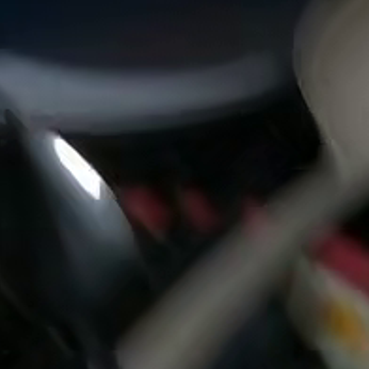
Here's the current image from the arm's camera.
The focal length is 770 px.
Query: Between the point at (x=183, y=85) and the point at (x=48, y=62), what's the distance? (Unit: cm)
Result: I'd say 6.8 cm.
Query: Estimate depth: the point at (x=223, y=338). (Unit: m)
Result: I'd say 0.207 m.
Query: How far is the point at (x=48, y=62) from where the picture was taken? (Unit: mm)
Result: 363 mm, roughly.
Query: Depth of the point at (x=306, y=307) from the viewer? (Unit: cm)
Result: Its depth is about 22.5 cm.
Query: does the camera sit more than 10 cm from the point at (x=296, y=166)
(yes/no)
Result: Yes
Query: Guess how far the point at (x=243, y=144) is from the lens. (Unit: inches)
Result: The camera is 12.5 in from the point at (x=243, y=144).
